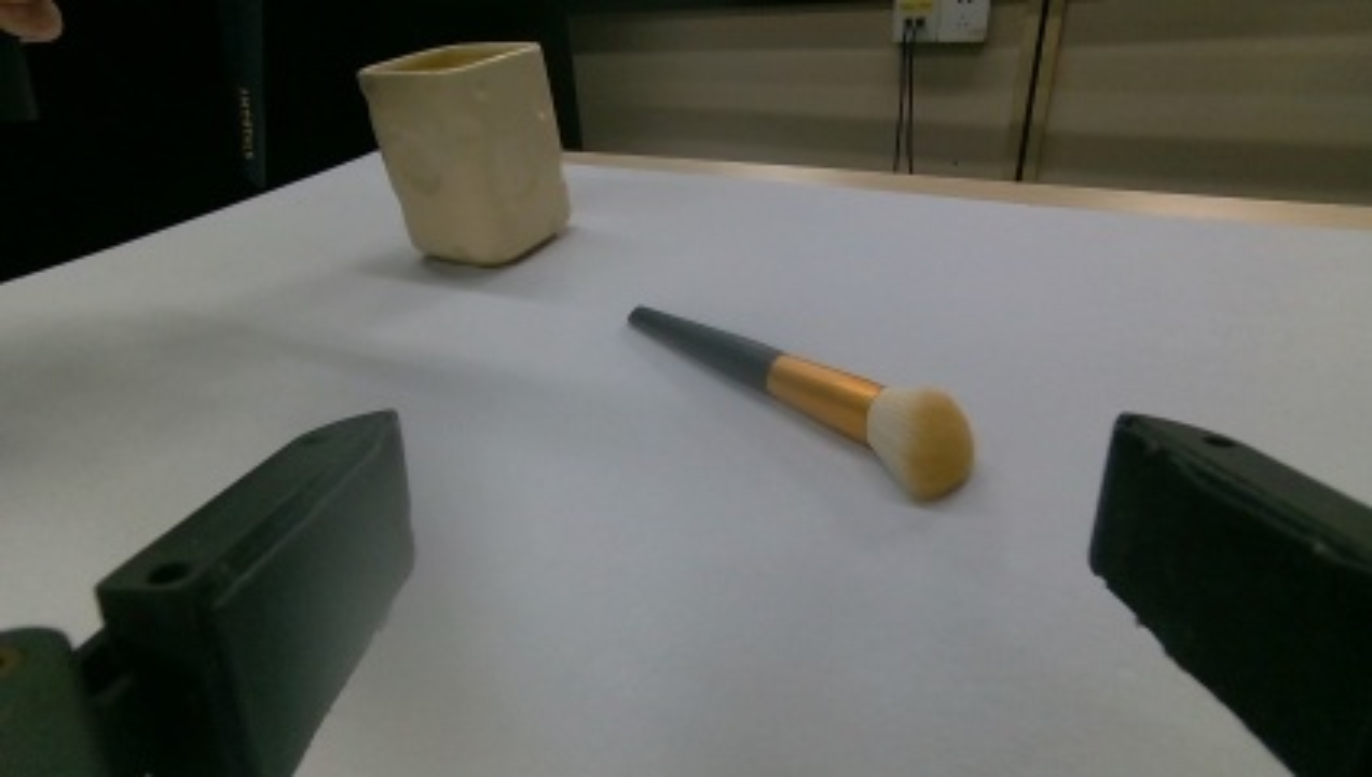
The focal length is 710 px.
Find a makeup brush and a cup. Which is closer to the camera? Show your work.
Makeup brush: pixel (907, 422), depth: about 21.5 cm
Cup: pixel (461, 98), depth: about 35.2 cm
Compare the depths: 21.5 < 35.2
Closer: makeup brush
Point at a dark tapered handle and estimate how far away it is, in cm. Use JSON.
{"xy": [736, 354], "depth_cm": 27.9}
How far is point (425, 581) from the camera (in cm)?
21.1
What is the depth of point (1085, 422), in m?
0.240
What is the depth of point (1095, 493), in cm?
21.2
